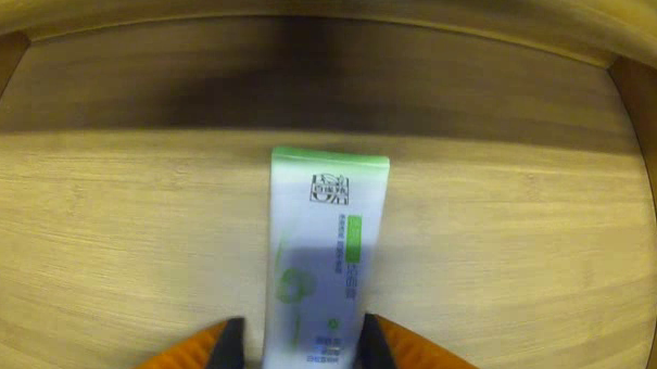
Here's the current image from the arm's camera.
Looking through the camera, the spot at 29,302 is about 5.3 inches away.
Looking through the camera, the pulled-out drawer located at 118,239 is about 5.9 inches away.
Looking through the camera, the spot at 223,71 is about 7.1 inches away.
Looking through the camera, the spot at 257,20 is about 7.6 inches away.
